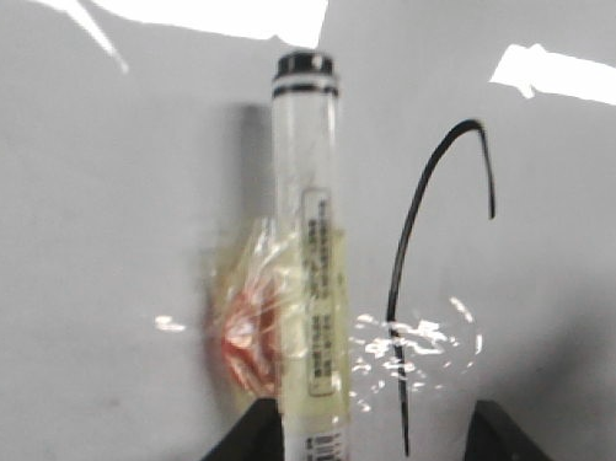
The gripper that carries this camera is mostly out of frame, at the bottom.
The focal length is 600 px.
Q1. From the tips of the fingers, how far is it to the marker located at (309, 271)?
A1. Around 3.5 centimetres to the marker located at (309, 271).

